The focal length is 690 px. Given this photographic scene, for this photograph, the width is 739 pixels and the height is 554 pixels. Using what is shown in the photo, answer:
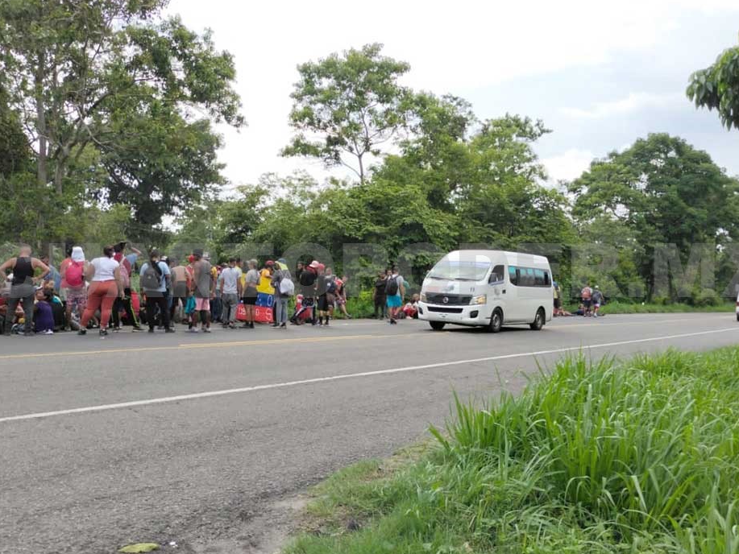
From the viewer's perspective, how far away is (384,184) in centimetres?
3470

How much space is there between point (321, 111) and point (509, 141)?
1304 cm

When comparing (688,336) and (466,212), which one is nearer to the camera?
(688,336)

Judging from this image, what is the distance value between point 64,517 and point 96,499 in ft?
1.01

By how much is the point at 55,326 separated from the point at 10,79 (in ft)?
28.2

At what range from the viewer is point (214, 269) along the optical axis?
19.6 metres

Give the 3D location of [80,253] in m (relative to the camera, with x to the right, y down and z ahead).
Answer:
(-6.22, -0.51, 15.10)

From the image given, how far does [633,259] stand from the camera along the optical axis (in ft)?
175

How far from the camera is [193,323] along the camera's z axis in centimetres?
1682

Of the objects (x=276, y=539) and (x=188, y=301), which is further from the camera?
(x=188, y=301)

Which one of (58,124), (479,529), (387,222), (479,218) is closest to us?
(479,529)

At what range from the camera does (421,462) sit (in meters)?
4.70

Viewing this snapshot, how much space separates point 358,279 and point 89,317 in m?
17.2

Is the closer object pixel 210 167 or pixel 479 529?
pixel 479 529

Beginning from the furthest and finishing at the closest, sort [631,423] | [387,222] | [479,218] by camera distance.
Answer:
1. [479,218]
2. [387,222]
3. [631,423]

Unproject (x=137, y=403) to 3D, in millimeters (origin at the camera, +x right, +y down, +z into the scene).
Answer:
(-2285, 1241, 6901)

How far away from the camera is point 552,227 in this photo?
4116cm

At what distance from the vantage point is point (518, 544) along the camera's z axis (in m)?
3.38

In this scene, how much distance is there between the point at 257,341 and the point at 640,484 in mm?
10539

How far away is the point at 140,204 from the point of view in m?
54.2

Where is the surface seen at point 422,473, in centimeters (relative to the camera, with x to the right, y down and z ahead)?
(34, 124, 438)

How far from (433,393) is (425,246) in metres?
25.7

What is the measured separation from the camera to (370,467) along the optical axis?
4927mm
